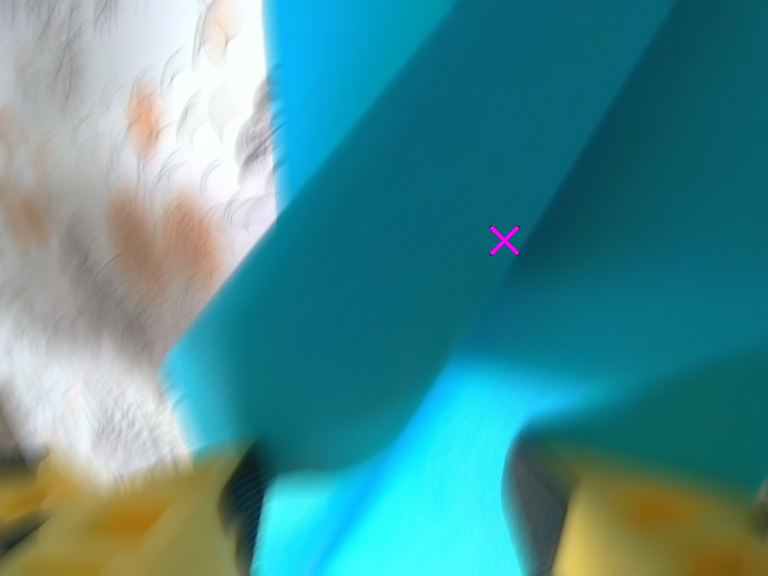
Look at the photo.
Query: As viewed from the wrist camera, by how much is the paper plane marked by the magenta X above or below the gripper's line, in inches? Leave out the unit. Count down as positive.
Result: -1.9
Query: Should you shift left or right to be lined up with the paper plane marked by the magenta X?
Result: right
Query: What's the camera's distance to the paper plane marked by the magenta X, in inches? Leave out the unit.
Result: 2.8
